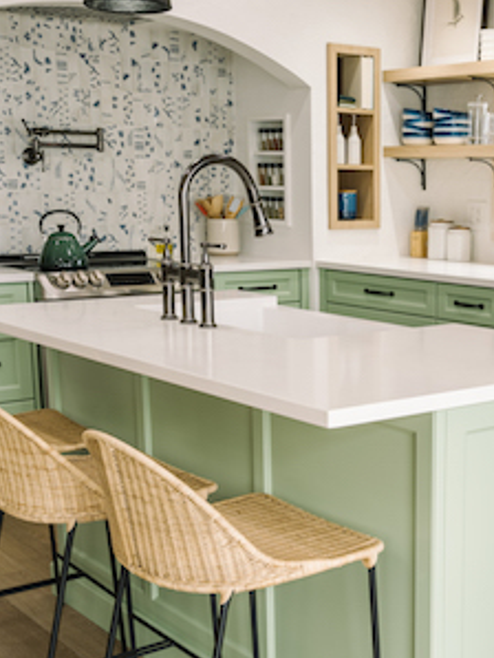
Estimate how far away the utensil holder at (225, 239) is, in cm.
561.7
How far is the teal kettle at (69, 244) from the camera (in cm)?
461.1
